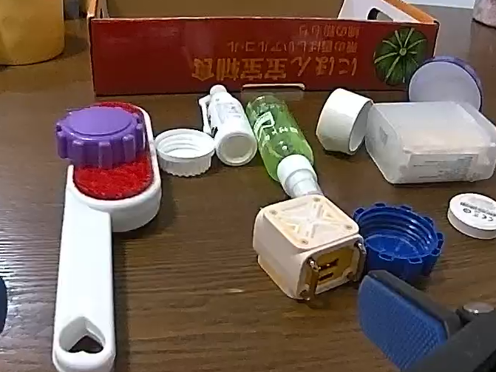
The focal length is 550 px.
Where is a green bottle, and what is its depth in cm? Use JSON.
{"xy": [287, 155], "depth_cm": 34.6}
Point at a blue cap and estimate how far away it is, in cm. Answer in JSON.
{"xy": [401, 239], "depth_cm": 28.1}
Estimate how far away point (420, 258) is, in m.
0.261
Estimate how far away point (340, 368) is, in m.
0.224
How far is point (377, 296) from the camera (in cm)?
12.8
